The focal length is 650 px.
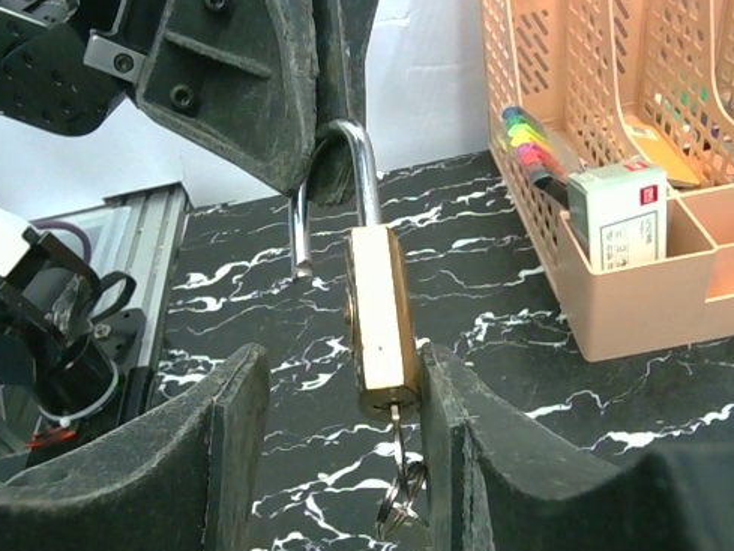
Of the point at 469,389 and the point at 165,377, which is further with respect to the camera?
the point at 165,377

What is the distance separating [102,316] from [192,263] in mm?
102

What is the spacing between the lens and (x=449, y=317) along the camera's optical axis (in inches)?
21.09

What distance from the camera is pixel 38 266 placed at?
17.75 inches

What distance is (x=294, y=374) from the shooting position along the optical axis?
520mm

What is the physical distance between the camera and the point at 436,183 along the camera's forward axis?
2.240 ft

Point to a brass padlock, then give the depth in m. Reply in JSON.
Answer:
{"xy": [380, 305], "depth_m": 0.120}

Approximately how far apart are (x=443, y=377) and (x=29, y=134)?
2.406ft

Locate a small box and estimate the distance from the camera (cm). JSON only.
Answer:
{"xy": [623, 212], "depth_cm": 42.1}

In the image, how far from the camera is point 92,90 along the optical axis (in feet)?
0.937

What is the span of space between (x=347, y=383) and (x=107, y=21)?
1.024ft

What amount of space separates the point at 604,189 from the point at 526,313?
0.462 ft

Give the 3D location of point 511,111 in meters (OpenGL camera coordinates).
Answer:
(0.114, 0.130, -0.516)

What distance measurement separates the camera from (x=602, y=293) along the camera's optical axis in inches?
16.84

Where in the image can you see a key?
(401,472)

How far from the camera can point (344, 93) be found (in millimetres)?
158

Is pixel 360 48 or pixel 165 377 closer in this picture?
pixel 360 48

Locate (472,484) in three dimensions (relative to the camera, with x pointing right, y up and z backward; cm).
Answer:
(1.2, -2.4, -7.5)

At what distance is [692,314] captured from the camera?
45.1 centimetres

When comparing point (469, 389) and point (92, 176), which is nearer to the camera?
point (469, 389)
